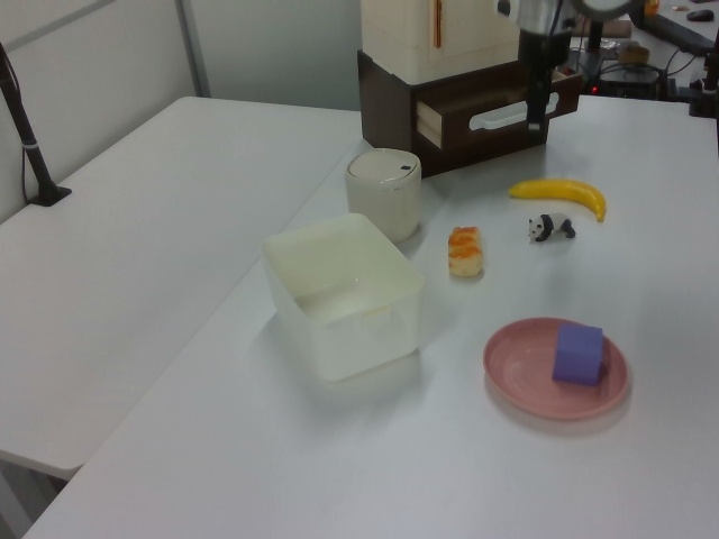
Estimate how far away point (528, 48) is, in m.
1.01
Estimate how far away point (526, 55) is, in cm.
101.6
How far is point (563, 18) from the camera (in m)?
0.96
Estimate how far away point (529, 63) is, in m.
1.02
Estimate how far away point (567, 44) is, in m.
1.00
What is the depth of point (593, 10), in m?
0.85
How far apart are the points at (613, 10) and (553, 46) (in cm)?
15.3
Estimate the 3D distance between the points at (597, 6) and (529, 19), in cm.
14.5
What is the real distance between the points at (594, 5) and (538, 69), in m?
0.18
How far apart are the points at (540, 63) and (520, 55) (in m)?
0.04
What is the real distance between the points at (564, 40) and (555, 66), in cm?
3.8
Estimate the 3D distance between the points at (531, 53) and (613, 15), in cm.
16.7
